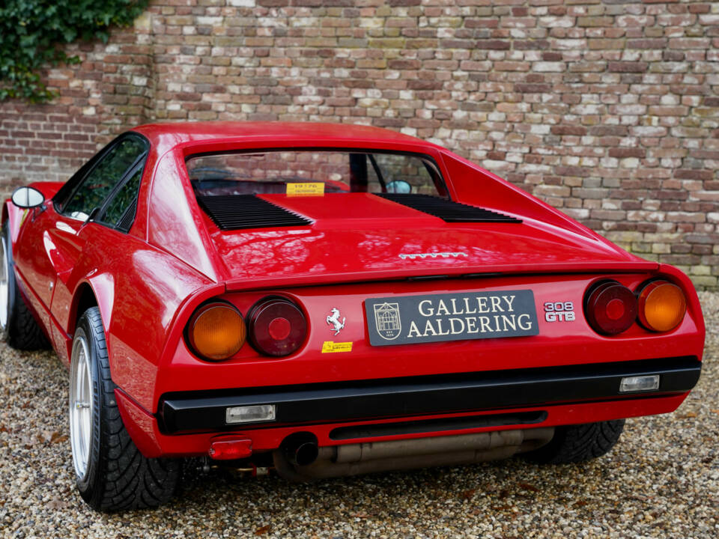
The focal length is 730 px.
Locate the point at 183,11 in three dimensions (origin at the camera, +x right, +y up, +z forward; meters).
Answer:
(-1.86, 2.73, 7.75)

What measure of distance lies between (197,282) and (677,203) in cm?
638

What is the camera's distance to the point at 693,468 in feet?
9.90

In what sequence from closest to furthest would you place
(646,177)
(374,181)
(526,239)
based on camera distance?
(526,239) < (374,181) < (646,177)

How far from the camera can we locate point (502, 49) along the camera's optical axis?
23.9 feet

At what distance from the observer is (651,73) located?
7.06 metres

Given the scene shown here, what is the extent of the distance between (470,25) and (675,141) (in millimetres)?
2305

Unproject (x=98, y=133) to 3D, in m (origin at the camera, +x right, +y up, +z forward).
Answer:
(-2.84, 1.48, 7.96)

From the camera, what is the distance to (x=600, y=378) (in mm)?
2180

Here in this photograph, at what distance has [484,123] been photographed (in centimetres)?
742

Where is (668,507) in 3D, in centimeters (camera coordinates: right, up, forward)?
(112, -86, 264)

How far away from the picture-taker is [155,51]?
7.85 meters

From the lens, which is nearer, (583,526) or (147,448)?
(147,448)

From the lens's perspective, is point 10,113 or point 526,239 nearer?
point 526,239

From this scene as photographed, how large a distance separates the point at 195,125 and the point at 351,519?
1.74 m

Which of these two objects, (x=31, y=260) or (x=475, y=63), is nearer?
(x=31, y=260)

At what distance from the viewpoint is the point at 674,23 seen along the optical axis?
22.8ft

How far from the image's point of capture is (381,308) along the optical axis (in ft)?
6.66

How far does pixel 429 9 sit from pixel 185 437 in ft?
20.8

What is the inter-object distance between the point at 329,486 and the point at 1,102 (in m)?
7.01

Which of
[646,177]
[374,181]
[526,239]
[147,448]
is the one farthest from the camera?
[646,177]

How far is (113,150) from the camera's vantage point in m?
3.33

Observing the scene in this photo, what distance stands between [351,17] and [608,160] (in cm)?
297
